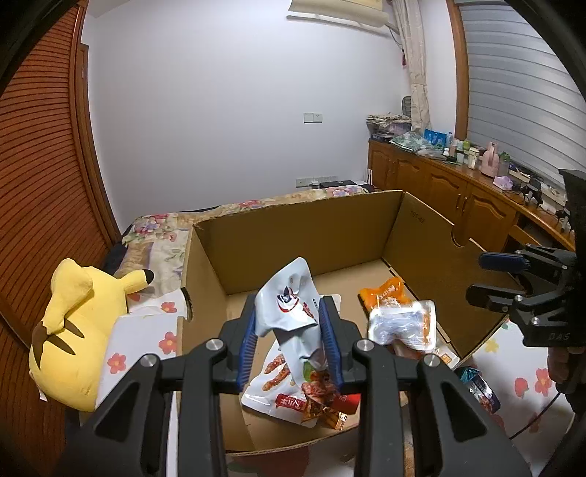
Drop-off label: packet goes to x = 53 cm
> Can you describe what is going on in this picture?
Black gripper jaws are holding a packet above an open box that has several other packets inside. A yellow plush toy sits to the left, and another black gripper reaches in from the right. Behind them are a pale wall and a long wooden cabinet with various items on top.
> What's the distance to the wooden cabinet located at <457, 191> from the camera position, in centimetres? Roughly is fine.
Estimated at 112 cm.
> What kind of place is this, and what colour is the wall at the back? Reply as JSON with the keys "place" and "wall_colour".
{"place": "a room in a home", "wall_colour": "white"}
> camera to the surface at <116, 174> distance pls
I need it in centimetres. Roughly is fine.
Roughly 148 cm from the viewpoint.
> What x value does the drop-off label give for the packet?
53 cm
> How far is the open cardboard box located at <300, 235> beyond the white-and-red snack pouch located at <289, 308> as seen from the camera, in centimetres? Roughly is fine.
19 cm behind.
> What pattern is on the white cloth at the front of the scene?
Scattered flowers
